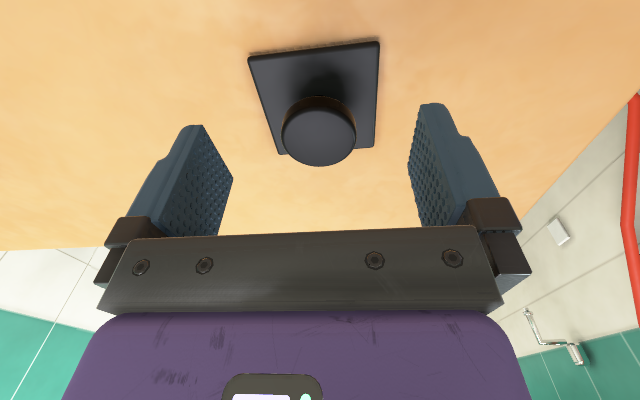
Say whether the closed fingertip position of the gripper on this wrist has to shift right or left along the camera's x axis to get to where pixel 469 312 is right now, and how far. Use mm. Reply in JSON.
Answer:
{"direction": "right", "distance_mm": 35}

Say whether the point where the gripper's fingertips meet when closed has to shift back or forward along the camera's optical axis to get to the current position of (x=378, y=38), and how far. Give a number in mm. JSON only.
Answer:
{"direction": "forward", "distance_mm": 80}

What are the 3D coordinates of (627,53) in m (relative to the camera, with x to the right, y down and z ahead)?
(0.252, -0.120, 0.215)

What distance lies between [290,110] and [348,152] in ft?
0.203

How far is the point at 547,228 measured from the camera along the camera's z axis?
4.718ft

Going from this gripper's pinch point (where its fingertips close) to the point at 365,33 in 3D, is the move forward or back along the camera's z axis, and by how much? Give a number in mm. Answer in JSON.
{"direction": "forward", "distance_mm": 77}

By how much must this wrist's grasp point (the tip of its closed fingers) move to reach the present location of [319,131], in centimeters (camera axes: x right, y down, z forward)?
(0.3, -3.0, 8.8)

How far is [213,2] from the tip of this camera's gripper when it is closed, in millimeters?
152

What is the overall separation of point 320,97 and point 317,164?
0.204ft

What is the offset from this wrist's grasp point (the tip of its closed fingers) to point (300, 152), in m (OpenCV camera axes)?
(-0.014, -0.017, 0.107)

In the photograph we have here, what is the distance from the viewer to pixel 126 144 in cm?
30.1

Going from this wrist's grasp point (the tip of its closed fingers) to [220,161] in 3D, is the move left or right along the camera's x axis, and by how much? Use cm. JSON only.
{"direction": "left", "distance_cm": 4.7}

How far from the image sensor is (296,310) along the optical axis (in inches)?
2.40

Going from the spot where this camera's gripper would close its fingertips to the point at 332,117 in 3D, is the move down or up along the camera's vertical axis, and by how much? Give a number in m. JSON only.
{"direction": "up", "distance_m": 0.039}

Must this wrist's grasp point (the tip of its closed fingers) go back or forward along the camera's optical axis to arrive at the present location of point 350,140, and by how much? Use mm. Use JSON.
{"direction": "forward", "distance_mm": 95}

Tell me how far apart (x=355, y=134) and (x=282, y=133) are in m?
0.061

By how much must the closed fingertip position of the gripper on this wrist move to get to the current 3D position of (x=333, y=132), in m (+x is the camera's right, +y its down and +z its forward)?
(0.015, -0.030, 0.089)

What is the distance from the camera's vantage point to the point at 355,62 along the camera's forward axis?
216mm

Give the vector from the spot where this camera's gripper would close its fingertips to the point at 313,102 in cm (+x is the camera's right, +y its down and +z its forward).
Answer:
(-0.1, -5.0, 7.6)

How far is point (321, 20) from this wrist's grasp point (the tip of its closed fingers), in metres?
0.131
